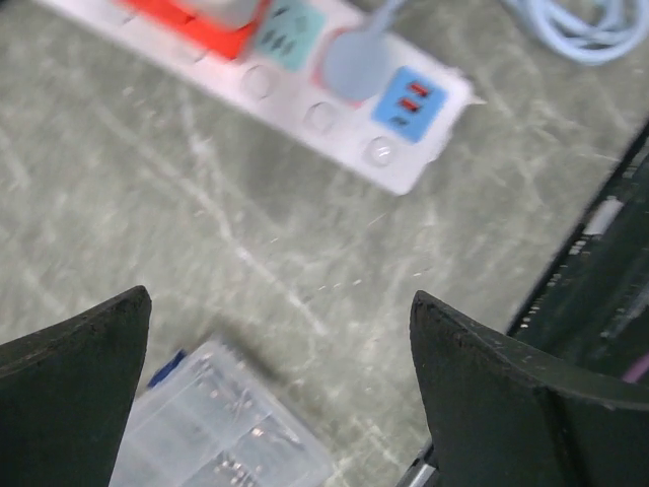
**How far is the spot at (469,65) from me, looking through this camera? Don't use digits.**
Two hundred ninety-five millimetres.

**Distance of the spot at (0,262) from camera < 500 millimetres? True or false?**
True.

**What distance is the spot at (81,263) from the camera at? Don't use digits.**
Three hundred eighteen millimetres.

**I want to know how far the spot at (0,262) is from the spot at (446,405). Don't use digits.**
Three hundred forty-six millimetres.

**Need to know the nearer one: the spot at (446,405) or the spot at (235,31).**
The spot at (446,405).

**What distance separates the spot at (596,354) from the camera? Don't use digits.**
Three hundred forty-three millimetres.

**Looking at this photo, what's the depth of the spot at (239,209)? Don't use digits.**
Three hundred thirteen millimetres.

